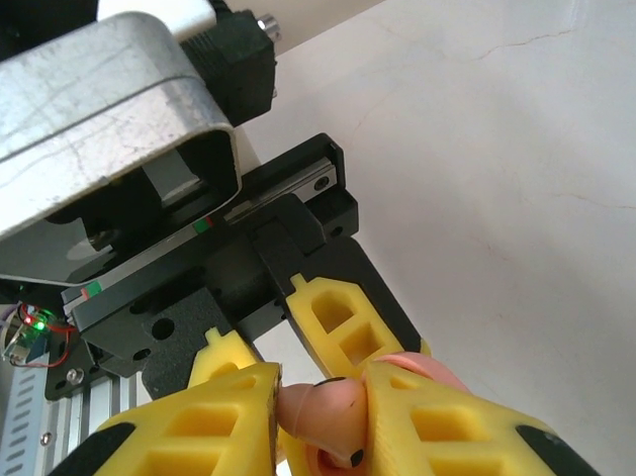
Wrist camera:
(1) how far away is the earbud seen at (338,413) from the camera in this shot
Roughly is fine.
Solution: about 3 in
(2) how far away is the case seen at (437,369) from the camera in this shot
Roughly is fine.
Solution: about 4 in
(3) how far away is the surface at (594,249) from the camera in this shot
Roughly is fine.
Solution: about 10 in
(4) how far away is the surface at (60,101) from the camera in this shot
Roughly is fine.
Solution: about 2 in
(5) how far away is the surface at (401,23) from the camera in this shot
Roughly is fine.
Solution: about 18 in
(6) how far away is the surface at (328,309) from the camera in this shot
Roughly is fine.
Solution: about 4 in
(7) Which of the surface at (448,299) and the surface at (187,324) is at the front, depth-wise?
Solution: the surface at (187,324)
